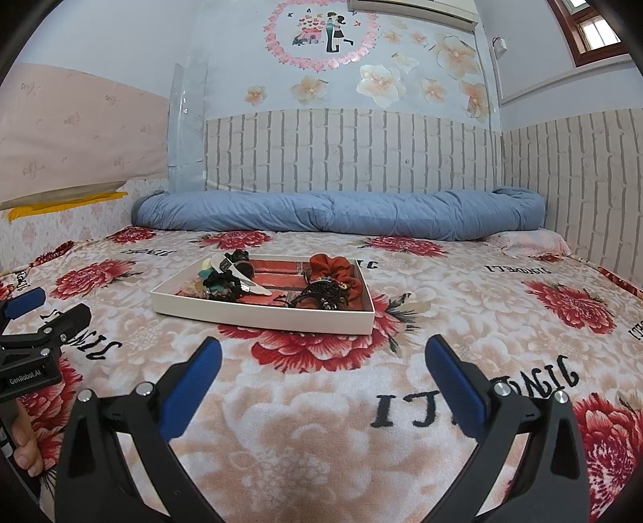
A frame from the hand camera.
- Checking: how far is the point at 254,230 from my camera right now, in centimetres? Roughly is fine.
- Approx. 95 centimetres
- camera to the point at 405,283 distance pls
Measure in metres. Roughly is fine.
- Approx. 0.48 metres
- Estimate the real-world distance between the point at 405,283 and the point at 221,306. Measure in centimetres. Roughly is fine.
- Approx. 35 centimetres
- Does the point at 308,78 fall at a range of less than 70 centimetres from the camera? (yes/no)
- No
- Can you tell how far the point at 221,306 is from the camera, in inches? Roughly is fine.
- Approx. 12 inches
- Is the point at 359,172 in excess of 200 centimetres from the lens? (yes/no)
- No
